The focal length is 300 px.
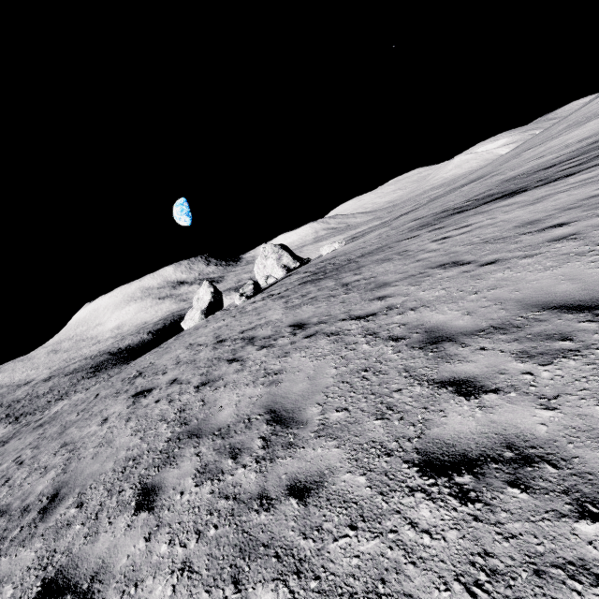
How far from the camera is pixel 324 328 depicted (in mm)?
6965

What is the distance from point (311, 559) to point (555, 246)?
654 centimetres

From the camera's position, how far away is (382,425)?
128 inches

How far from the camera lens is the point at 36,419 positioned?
16062 millimetres

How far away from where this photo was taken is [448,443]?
8.82 feet

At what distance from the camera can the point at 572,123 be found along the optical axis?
29.1 meters

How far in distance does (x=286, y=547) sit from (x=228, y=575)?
520 millimetres

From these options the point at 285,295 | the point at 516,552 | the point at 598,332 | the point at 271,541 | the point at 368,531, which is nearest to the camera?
the point at 516,552

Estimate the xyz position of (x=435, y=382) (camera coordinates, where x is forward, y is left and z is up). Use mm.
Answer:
(3529, -1605, -976)

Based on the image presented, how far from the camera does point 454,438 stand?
8.89 feet

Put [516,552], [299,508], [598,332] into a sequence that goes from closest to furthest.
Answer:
[516,552], [299,508], [598,332]

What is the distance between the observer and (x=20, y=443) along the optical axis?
11.2 meters

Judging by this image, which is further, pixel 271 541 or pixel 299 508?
pixel 299 508

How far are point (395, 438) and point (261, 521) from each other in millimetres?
1483

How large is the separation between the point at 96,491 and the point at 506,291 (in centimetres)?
713

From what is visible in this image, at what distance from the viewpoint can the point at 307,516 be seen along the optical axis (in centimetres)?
261

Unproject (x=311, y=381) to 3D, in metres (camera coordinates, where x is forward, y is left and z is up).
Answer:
(4.83, -0.19, -1.32)

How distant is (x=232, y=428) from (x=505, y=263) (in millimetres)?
5914

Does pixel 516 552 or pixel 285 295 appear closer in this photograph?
pixel 516 552

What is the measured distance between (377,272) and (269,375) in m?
5.90

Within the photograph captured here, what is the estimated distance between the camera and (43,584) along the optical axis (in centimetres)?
320

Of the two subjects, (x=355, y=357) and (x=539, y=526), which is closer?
(x=539, y=526)

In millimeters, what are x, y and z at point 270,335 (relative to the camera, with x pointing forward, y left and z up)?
(8594, 819, -1034)
